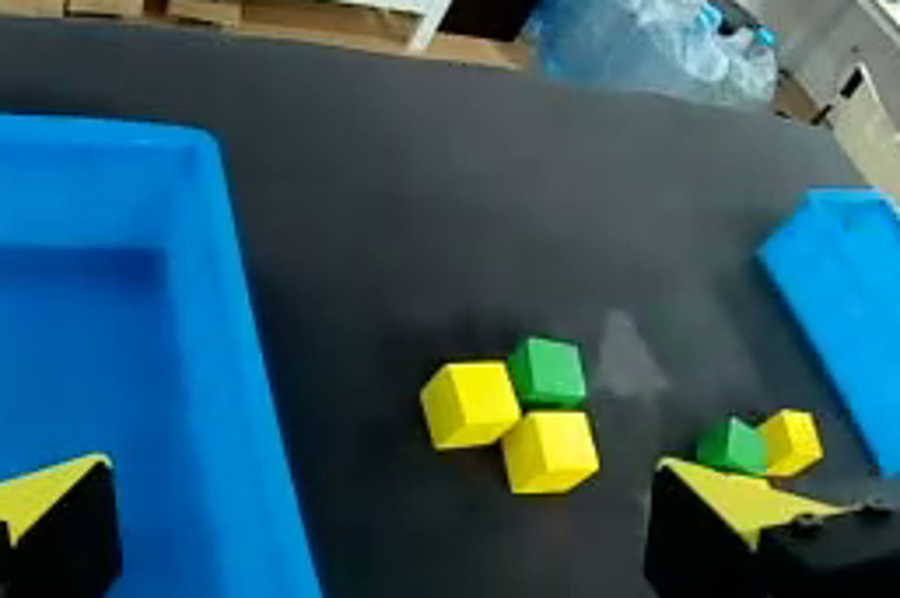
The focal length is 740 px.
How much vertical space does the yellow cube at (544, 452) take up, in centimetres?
3.0 cm

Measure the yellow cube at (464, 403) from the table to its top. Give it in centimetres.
2.9 cm

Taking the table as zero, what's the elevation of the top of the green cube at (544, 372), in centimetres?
2.9 cm

